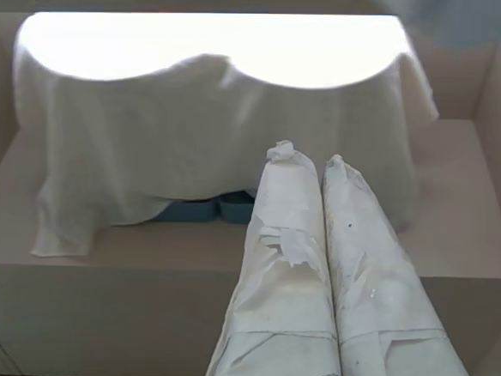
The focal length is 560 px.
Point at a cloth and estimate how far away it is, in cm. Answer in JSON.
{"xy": [159, 94], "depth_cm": 68.5}
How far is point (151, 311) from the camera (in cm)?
87.4
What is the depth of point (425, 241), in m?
0.816
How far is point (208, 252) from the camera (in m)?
0.806
